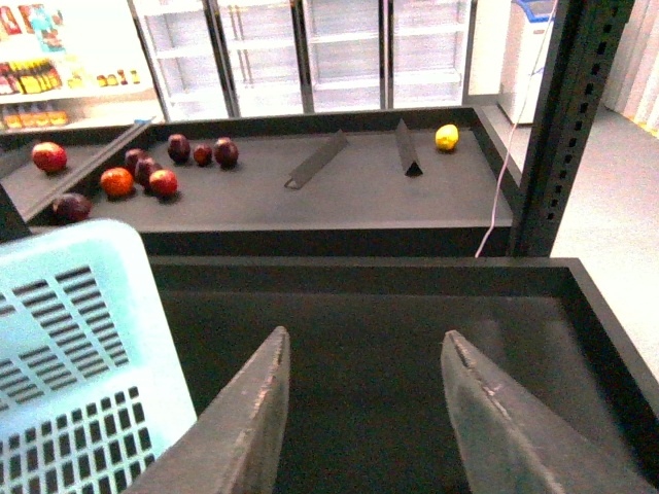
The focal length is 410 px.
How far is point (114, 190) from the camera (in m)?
1.176
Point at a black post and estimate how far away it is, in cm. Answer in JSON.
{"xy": [589, 26], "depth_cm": 51.3}
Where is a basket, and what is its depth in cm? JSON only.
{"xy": [95, 396], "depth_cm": 39.2}
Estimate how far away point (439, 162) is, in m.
1.189
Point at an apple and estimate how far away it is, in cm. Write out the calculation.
Location: (48, 154)
Endpoints: (49, 142), (49, 172)
Span in the image = 172 - 142 = 30 px
Real span ≈ 9.9 cm
Depth = focal length * real span / span in the image = 410 * 9.9 / 30 = 135.3 cm
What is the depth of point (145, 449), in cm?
38.2
